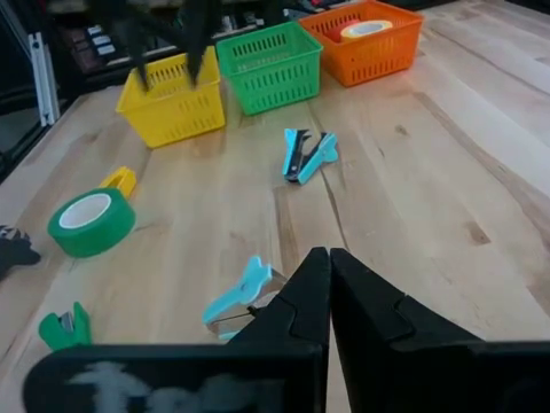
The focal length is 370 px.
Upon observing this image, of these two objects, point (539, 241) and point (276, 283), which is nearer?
point (276, 283)

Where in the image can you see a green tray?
(269, 62)

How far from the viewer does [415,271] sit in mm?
218

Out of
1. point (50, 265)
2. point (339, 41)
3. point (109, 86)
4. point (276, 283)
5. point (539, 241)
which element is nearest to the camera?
point (276, 283)

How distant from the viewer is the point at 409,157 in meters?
0.302

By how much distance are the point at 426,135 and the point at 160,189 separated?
0.247 metres

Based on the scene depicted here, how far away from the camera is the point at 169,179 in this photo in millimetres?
368

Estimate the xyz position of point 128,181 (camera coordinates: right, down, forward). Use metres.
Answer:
(-0.138, -0.024, 0.366)

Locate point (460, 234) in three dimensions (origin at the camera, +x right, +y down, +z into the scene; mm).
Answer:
(118, 18, 230)

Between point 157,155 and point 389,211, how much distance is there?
0.863 ft

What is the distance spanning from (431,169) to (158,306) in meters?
0.222

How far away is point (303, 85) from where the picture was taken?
416 mm

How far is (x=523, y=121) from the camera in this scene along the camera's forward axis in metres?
0.303

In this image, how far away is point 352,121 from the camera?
371 mm

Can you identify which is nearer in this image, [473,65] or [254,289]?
[254,289]

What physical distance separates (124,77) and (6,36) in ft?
10.124

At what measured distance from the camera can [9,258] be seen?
30.5cm

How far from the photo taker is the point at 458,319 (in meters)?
0.189
